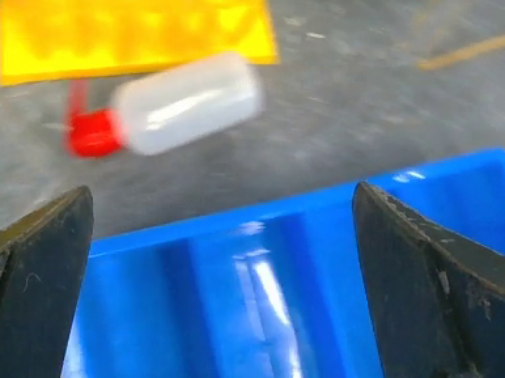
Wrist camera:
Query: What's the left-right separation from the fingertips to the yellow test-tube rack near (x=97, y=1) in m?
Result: Left: 0.104 meters
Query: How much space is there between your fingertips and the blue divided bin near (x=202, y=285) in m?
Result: 0.215 meters
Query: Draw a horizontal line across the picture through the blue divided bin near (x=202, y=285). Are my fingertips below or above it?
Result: Above
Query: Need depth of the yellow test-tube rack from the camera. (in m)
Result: 0.415 meters
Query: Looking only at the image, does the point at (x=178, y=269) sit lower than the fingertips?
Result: Yes
